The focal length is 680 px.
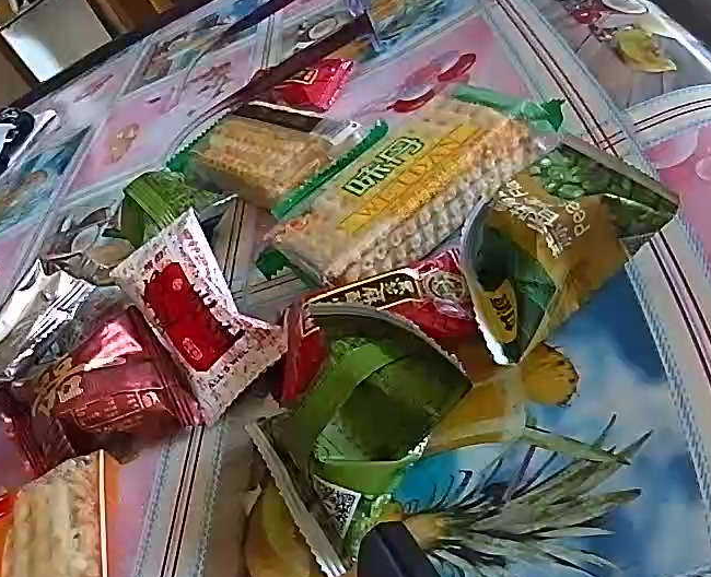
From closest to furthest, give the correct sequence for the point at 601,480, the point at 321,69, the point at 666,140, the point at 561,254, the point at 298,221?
the point at 601,480
the point at 561,254
the point at 666,140
the point at 298,221
the point at 321,69

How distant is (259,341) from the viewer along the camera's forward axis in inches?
8.33

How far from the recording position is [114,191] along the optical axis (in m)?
0.38

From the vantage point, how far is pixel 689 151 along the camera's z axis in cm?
18.8

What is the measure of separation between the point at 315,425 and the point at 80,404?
0.291 ft

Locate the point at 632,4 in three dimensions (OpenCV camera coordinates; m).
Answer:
(0.132, -0.124, 0.265)

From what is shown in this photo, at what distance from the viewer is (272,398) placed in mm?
205

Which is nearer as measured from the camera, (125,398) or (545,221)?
(545,221)

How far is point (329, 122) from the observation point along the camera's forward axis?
27.4 cm

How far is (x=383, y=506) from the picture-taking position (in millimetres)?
156

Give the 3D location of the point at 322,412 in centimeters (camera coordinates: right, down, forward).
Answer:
(-0.7, 2.8, 15.3)

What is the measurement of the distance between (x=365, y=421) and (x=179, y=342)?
82mm

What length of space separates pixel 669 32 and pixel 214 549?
0.25 meters

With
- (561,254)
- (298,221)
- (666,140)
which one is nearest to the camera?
(561,254)

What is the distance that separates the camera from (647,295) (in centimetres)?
16.6

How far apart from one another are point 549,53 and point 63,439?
0.24 metres

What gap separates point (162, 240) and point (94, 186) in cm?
19.6

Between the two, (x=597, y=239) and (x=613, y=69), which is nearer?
(x=597, y=239)

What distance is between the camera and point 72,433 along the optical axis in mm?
197

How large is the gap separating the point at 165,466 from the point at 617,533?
0.451 ft

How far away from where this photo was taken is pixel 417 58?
1.066ft

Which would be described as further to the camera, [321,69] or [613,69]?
[321,69]

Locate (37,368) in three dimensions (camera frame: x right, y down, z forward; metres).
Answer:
(-0.111, 0.028, 0.216)
